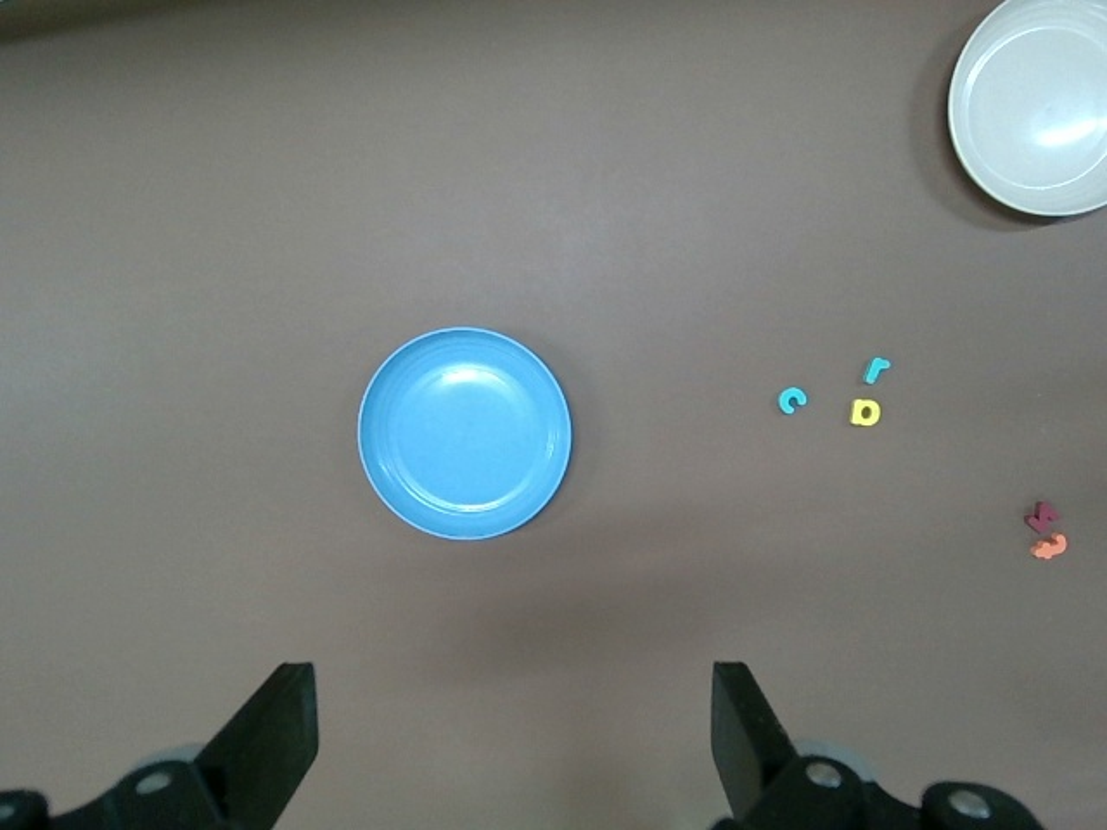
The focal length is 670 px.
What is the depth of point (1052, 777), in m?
0.663
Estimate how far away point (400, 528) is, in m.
0.657
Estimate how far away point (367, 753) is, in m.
0.682
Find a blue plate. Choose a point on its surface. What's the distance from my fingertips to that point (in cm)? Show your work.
Where the fingertips would meet: pixel (516, 675), depth ≈ 16.4 cm
Blue plate: pixel (462, 422), depth ≈ 63.6 cm
Ahead = object depth − fingertip depth = 63.6 − 16.4 = 47.2 cm
Right of the fingertips ≈ -8.1 cm
Down from the fingertips ≈ -6.2 cm
Total distance = √(ahead² + right² + down²) = √(47.2² + (-8.1)² + (-6.2)²) = 48.3 cm
